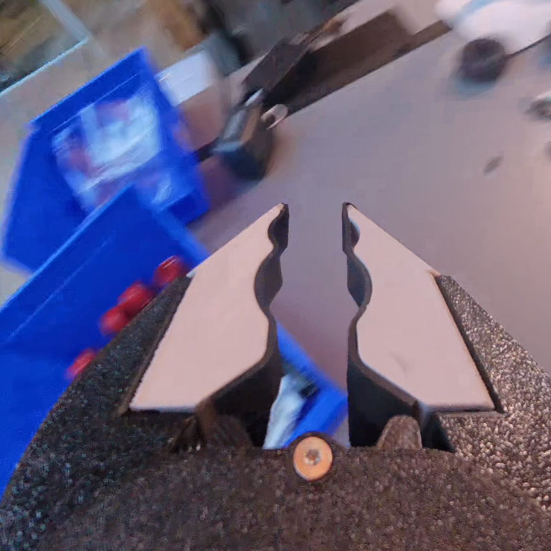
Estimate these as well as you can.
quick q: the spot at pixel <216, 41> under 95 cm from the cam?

no

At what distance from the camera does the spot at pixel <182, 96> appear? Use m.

1.131

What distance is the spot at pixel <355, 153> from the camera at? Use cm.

37.0

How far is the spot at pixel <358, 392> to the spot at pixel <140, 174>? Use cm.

46.0

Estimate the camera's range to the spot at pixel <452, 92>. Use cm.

33.8

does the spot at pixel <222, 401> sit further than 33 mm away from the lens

yes

